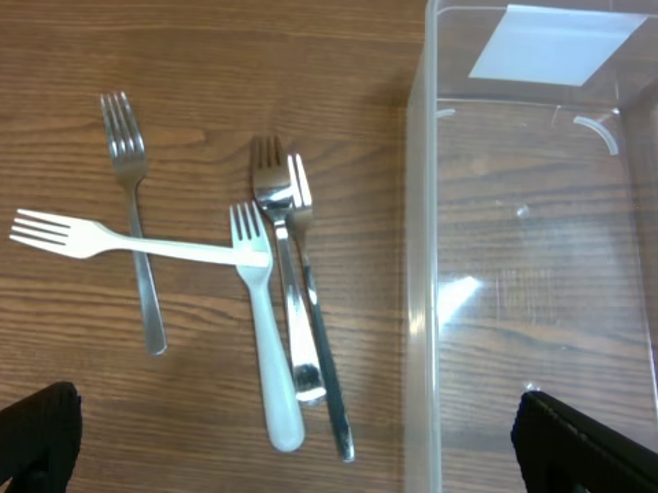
Along the tool's pointing axis, how far past the tip is the white plastic fork @ column 71, row 237? Give it in mm. Number only. -> 206
Along the tool's pointing axis, how far past the tip is the metal fork @ column 273, row 186? Give it in mm. Number only. -> 224
Along the tool's pointing axis, how far past the tip is the container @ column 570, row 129? Give it in mm. Number only. -> 265
